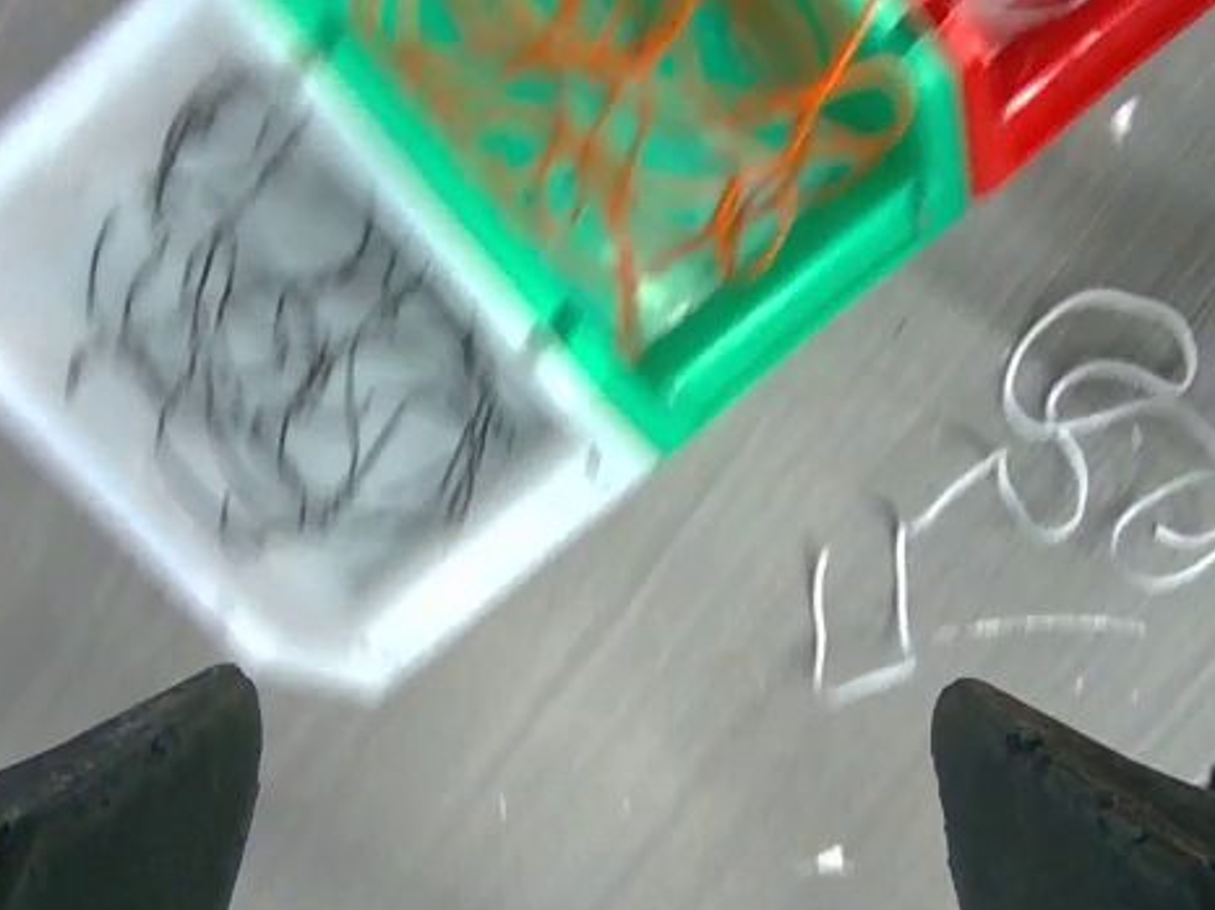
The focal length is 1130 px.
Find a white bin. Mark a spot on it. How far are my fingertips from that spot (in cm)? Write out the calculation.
Where the fingertips would meet: pixel (590, 684), depth ≈ 14.9 cm
White bin: pixel (329, 601), depth ≈ 35.6 cm
Forward = object depth − fingertip depth = 35.6 − 14.9 = 20.7 cm
Right of the fingertips ≈ -8.6 cm
Down from the fingertips ≈ -0.2 cm
Total distance = √(forward² + right² + down²) = √(20.7² + (-8.6)² + (-0.2)²) = 22.4 cm
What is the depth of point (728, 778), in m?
0.42
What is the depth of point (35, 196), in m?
0.28
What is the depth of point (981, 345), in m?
0.38
